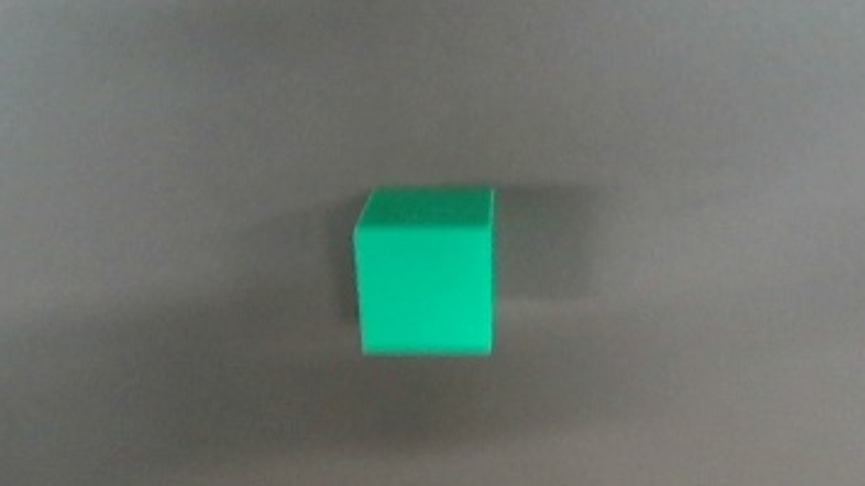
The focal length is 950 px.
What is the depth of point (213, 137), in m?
0.26
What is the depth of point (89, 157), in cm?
27.0
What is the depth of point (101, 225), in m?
0.28
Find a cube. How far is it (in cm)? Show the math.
Pixel: (428, 272)
Endpoints: (425, 189), (425, 355)
Size in pixels = 355 - 189 = 166 px
Actual size ≈ 4.7 cm
Depth = focal length · actual size / size in pixels = 950 · 4.7 / 166 = 26.9 cm
